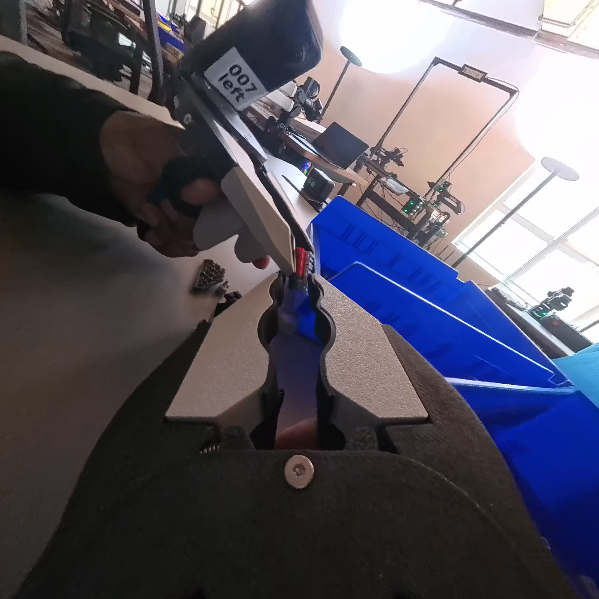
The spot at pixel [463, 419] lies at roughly 6.5 centimeters from the camera.
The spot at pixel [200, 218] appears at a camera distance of 16.4 centimeters.
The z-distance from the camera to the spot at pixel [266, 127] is 137.1 centimeters.
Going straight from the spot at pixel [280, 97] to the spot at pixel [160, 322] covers 144.2 centimeters.
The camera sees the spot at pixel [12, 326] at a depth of 14.0 centimeters.
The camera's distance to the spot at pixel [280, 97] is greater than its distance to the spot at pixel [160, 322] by 103.6 centimeters.
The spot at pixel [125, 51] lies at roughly 245.6 centimeters from the camera.
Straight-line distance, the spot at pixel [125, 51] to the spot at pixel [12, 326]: 369.6 centimeters.
